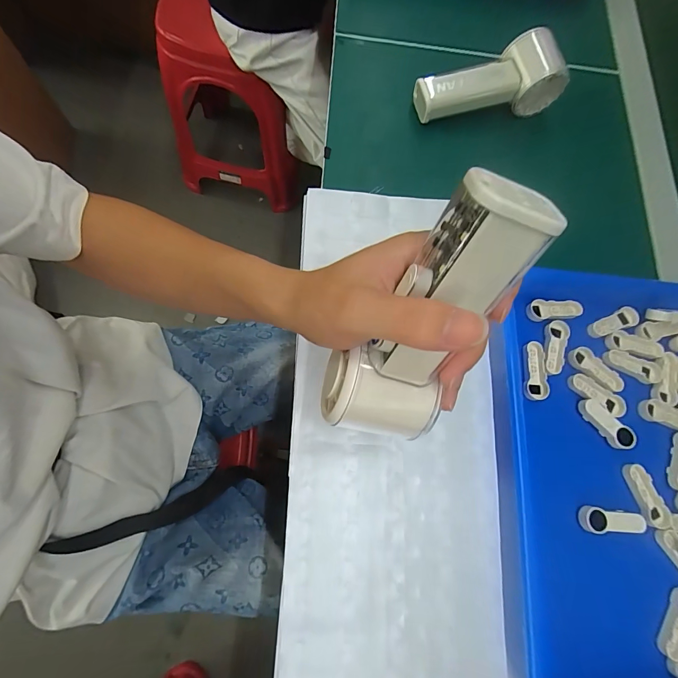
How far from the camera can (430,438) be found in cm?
30.4

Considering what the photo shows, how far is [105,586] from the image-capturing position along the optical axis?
1.259 ft

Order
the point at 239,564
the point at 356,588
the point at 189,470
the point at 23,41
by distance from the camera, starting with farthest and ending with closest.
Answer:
the point at 23,41, the point at 189,470, the point at 239,564, the point at 356,588

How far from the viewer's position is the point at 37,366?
0.329 metres

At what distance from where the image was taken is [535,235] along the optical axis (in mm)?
135

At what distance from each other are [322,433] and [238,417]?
0.754 feet

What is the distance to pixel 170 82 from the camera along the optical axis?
2.849 feet

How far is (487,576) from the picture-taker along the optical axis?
282 mm

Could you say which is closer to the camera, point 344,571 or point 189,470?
point 344,571

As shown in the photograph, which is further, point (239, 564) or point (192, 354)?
point (192, 354)

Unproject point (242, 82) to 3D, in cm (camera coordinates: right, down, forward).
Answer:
(-22.1, -58.6, 84.0)

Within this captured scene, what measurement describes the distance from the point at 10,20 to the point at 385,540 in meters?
1.746

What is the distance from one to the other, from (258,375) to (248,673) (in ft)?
2.676

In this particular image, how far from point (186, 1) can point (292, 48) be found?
264 mm

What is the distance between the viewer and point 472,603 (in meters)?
0.276

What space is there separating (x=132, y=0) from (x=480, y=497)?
1445mm

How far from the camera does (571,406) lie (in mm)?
322

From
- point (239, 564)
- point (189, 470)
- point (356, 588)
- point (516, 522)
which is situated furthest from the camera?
point (189, 470)

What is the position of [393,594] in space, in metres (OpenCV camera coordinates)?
(0.040, 0.189, 0.272)

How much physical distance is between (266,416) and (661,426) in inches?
16.89

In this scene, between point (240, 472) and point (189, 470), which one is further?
point (240, 472)

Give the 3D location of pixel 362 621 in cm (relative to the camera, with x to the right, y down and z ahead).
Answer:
(1.7, 20.5, 26.6)

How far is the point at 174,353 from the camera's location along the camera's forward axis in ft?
1.522
